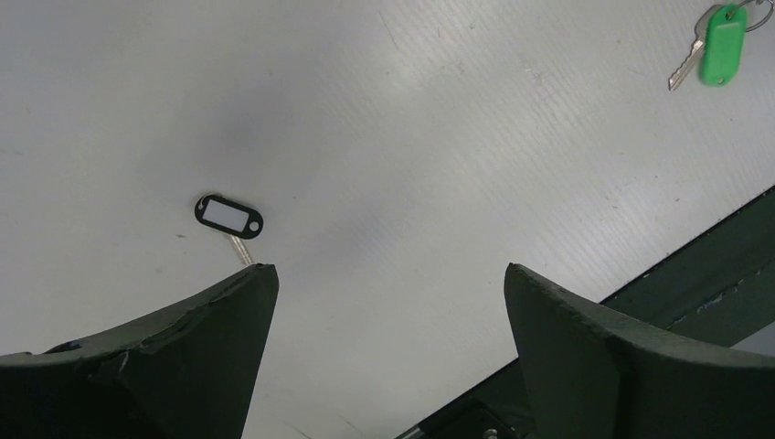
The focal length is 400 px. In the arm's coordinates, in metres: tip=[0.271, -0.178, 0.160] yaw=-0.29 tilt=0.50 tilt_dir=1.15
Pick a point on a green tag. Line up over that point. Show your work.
Green tag: at (725, 38)
Where the gripper would land: (377, 174)
Gap right in the image ≈ 0.219 m
Gap up in the image ≈ 0.088 m
Image right, in the arm's axes = (cos(yaw), sin(yaw)) = (cos(-0.29), sin(-0.29)) = (0.958, -0.286)
Image up, in the arm's axes = (-sin(yaw), cos(yaw)) = (0.286, 0.958)
Move = gap right × image right + gap up × image up = 0.219 × (0.958, -0.286) + 0.088 × (0.286, 0.958) = (0.235, 0.022) m
Goal = tip + move = (0.271, -0.178) + (0.235, 0.022) = (0.506, -0.156) m
Distance to move = √(0.235² + 0.022²) = 0.236 m
Lined up before the move (within 0.02 m)? 0.236 ≥ 0.02, so no
